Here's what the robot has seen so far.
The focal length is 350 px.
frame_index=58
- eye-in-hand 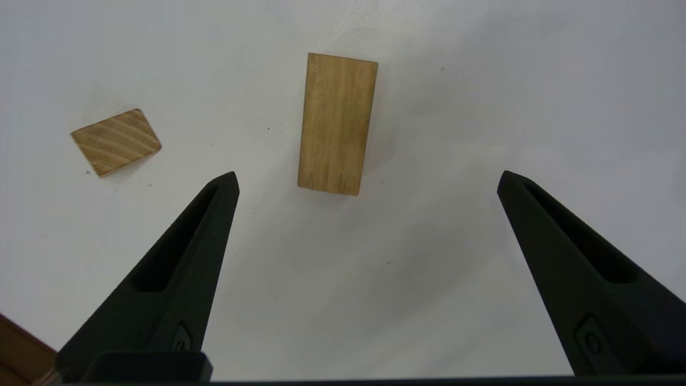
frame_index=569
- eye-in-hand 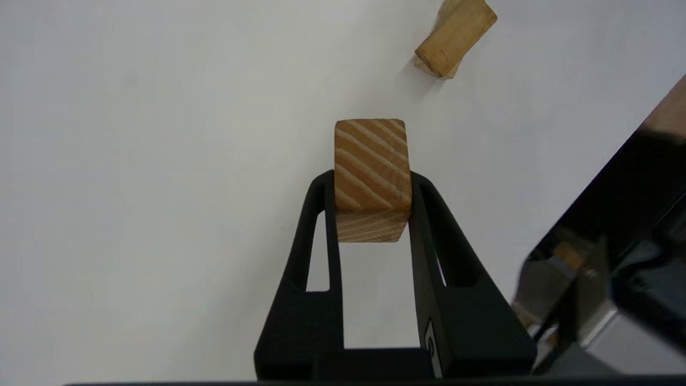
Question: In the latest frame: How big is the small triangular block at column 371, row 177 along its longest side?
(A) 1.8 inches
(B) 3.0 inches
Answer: (A) 1.8 inches

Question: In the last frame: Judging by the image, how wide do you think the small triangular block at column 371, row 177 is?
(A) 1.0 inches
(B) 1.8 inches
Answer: (A) 1.0 inches

